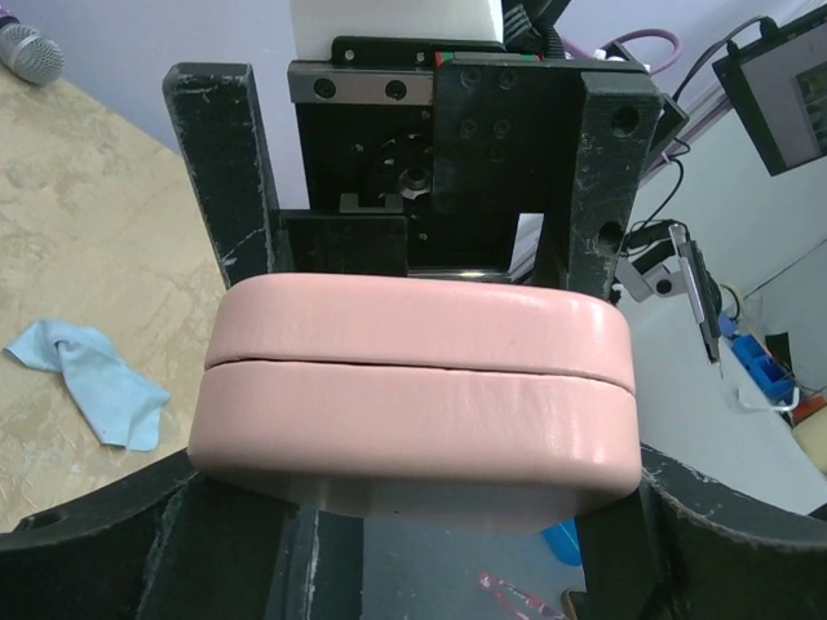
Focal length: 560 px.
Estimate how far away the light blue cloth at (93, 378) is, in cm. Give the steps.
Real size ≈ 12.5 cm
Edges: (35, 322), (158, 440)
Apparent size = √((158 − 35)² + (440 − 322)²) = 170 px
Distance from the camera = focal length × real size ÷ apparent size = 560 × 12.5 ÷ 170 = 41.2 cm
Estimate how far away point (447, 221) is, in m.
0.196
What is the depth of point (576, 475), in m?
0.073
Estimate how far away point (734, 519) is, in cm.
7.1
